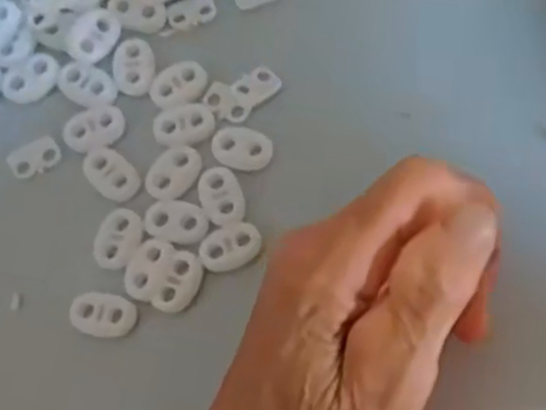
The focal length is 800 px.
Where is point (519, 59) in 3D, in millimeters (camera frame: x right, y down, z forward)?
(96, -57, 305)

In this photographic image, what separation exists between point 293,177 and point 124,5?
0.09m

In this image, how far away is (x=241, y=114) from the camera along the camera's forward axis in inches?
12.06

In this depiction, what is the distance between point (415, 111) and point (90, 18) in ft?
0.41

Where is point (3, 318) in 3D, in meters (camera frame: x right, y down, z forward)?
(-0.091, 0.039, 0.292)

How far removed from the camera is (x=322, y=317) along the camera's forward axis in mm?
214

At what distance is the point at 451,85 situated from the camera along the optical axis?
308 millimetres

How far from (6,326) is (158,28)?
0.12 meters

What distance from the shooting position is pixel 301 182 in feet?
0.98

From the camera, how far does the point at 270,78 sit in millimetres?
307

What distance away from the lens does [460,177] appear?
9.25 inches

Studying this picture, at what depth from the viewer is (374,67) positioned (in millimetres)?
309

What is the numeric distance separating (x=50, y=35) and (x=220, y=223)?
99 mm

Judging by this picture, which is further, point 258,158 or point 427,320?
point 258,158

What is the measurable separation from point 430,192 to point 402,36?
10.2 cm

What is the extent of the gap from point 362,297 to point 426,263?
0.82 inches

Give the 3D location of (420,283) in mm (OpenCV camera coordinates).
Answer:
(39, 21, 210)

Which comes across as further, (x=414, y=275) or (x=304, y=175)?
(x=304, y=175)

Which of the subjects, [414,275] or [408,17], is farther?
[408,17]

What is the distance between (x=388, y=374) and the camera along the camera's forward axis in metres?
0.21

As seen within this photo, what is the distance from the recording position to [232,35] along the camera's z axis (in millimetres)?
316
